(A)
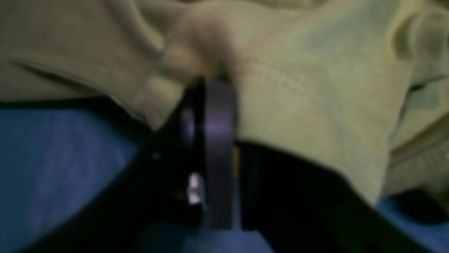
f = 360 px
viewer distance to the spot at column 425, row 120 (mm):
128
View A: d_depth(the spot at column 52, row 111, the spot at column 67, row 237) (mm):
222
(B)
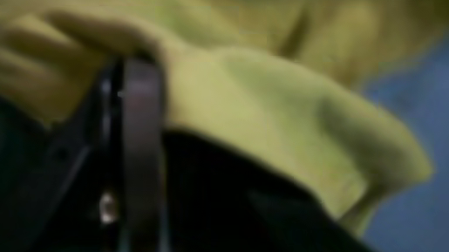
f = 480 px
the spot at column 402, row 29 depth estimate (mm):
291
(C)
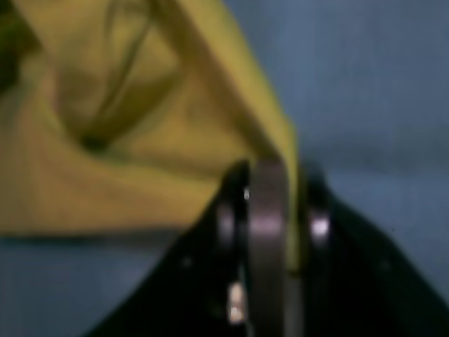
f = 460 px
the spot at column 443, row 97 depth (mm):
116
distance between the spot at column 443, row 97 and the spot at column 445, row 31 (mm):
18
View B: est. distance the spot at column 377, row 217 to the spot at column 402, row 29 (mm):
111
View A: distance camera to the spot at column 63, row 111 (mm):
276
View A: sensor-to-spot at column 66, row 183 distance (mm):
265
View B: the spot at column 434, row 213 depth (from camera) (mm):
250
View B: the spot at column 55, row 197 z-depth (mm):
68
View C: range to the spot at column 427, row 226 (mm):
114
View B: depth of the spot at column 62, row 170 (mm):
75
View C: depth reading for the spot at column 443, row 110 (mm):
116
